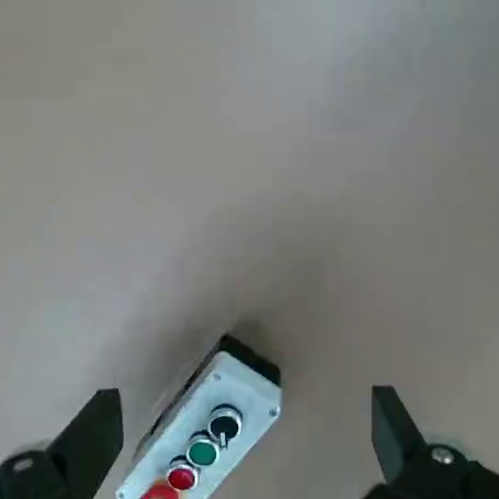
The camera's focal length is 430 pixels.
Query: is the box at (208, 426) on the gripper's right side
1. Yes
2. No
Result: 2
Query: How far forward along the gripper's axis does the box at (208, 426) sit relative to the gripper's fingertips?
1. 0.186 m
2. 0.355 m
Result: 1
